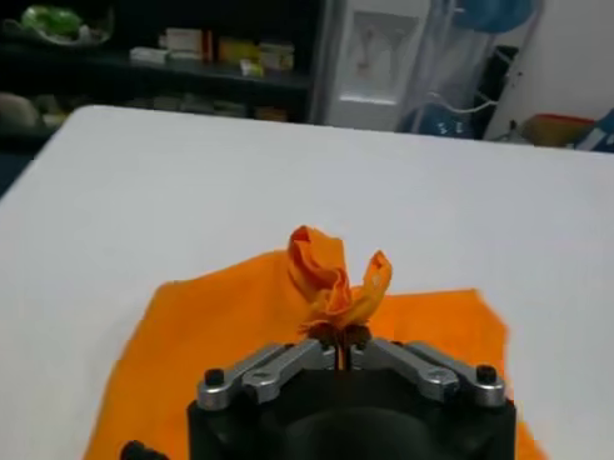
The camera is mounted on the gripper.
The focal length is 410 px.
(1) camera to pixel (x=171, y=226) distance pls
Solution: Pixel (x=171, y=226) lies at roughly 44 cm from the camera.
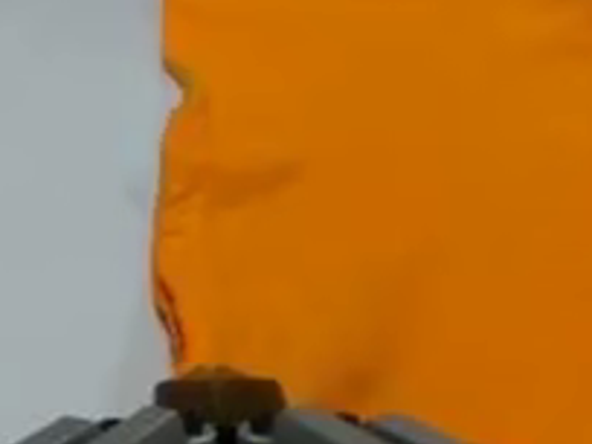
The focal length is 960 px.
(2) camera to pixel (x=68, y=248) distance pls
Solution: Pixel (x=68, y=248) lies at roughly 32 cm from the camera.
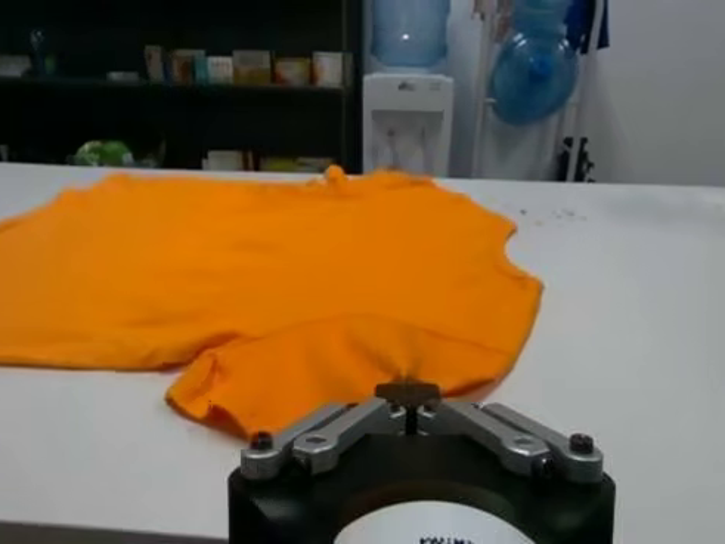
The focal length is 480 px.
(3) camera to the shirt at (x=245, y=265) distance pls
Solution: The shirt at (x=245, y=265) lies at roughly 43 cm from the camera.
